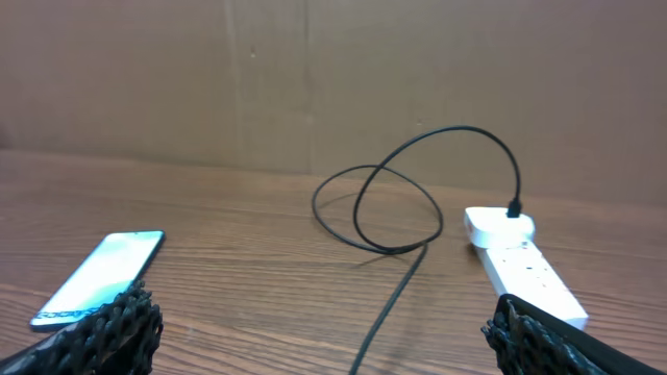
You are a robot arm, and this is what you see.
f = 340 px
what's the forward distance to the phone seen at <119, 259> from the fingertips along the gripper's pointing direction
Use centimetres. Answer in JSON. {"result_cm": 25.4}
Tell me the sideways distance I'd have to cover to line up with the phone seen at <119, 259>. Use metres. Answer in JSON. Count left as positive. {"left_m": 0.254}
